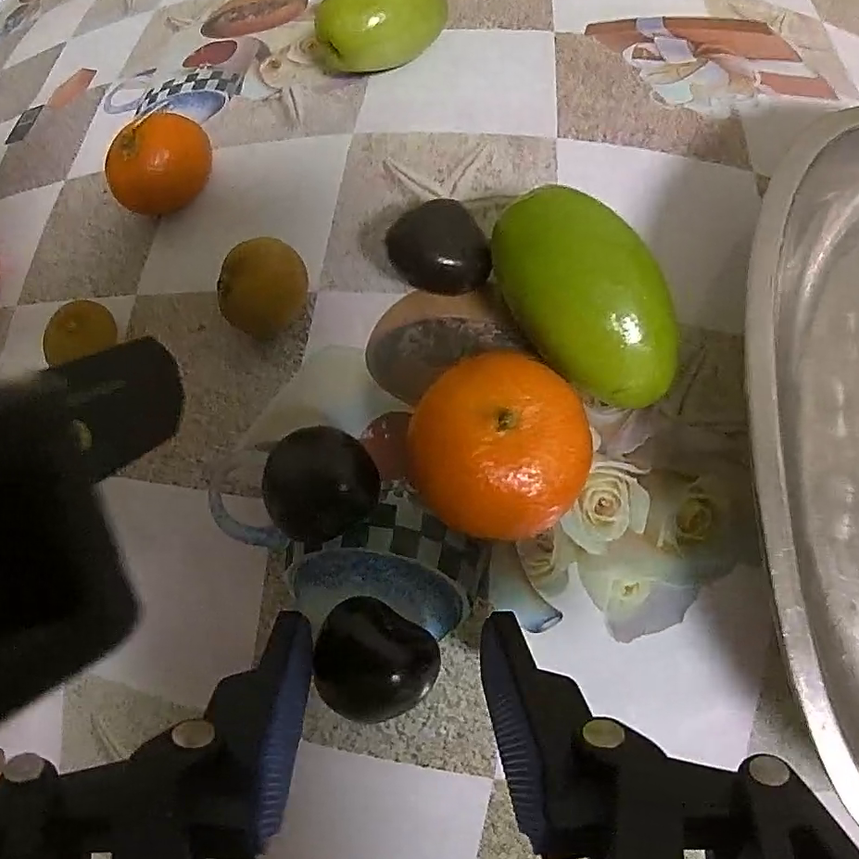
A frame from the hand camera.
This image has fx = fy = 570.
Q: Which arrow key, right or left, moves a cursor on this image from the dark plum toward the green mango?
A: Right
Q: Compared with the dark plum, which side edge of the frame is the green mango farther from, right or left?
A: Left
